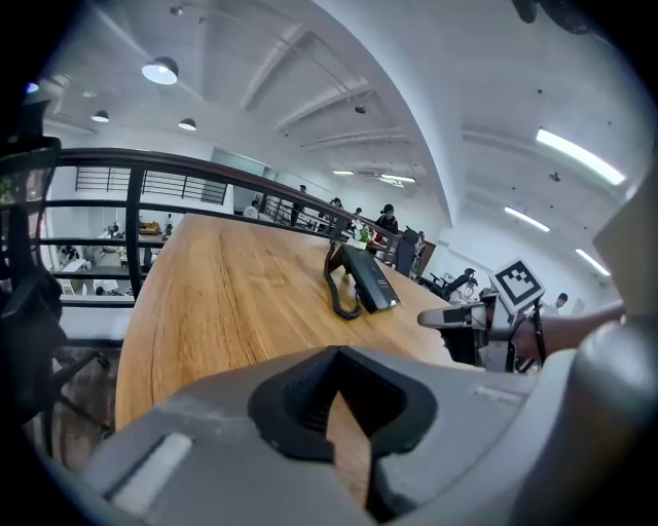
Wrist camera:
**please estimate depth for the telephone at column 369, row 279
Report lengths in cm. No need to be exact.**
It's about 37 centimetres away.

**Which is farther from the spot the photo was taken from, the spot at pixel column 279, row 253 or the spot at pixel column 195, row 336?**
Probably the spot at pixel column 279, row 253.

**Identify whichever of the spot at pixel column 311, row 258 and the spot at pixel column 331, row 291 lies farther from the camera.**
The spot at pixel column 311, row 258, I'd say.

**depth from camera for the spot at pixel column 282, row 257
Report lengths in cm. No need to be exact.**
The depth is 46 centimetres.

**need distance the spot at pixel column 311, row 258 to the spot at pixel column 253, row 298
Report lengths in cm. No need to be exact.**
Close to 32 centimetres.

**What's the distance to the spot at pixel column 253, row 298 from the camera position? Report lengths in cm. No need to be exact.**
Somewhere near 25 centimetres.

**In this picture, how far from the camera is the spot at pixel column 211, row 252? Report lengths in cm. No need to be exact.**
I'd estimate 33 centimetres.

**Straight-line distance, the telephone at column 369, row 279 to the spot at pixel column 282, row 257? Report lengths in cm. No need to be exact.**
It's about 27 centimetres.

